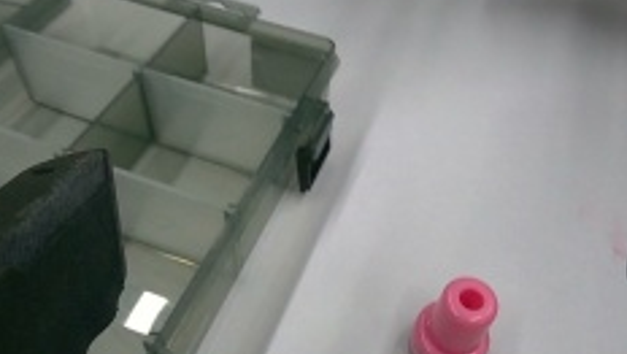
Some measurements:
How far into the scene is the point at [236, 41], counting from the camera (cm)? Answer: It's 26.3 centimetres away.
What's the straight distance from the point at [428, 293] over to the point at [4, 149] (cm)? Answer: Estimated: 16.4 centimetres.
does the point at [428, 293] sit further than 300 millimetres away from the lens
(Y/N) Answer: N
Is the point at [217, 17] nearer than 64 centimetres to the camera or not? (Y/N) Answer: Y
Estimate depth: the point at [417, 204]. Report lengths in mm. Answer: 249 millimetres from the camera.
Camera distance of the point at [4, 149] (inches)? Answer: The camera is 8.4 inches from the point at [4, 149].
